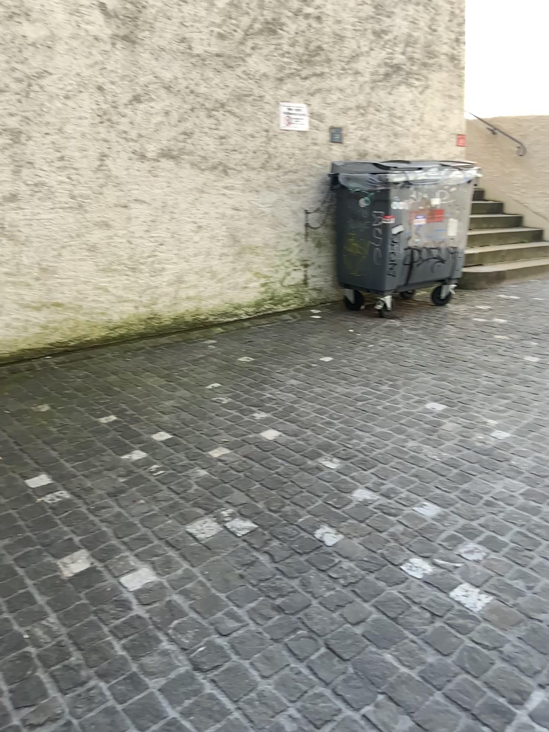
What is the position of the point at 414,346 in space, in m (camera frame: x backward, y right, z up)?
(-4.62, 1.05, 0.14)

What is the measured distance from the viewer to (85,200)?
4336 millimetres

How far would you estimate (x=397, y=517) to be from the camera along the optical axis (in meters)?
2.38

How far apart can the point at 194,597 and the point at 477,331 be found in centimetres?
372

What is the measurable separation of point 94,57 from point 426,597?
4.03 m

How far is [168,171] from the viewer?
184 inches

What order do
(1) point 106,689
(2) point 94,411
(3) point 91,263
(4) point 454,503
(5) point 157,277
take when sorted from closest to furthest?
(1) point 106,689 < (4) point 454,503 < (2) point 94,411 < (3) point 91,263 < (5) point 157,277

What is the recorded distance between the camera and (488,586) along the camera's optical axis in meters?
2.00

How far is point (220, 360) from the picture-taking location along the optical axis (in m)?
4.30

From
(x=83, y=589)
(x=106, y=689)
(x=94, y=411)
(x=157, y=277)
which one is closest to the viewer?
(x=106, y=689)

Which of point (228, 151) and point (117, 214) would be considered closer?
point (117, 214)

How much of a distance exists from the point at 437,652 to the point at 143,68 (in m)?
4.23

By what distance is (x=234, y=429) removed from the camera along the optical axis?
319cm

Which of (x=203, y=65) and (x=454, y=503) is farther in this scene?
(x=203, y=65)

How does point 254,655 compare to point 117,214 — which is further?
point 117,214

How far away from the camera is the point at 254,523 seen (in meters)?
2.36

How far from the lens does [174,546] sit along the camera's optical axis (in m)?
2.23

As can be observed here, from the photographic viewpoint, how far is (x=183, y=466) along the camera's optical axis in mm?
2811

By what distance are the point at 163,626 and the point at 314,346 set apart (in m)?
3.01

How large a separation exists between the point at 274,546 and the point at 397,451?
3.10 feet

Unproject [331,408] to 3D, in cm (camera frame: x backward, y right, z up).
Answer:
(-344, 32, -25)

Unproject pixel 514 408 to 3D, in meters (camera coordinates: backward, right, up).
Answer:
(-3.43, 1.34, -0.25)

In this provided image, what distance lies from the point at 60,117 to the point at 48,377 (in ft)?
5.78
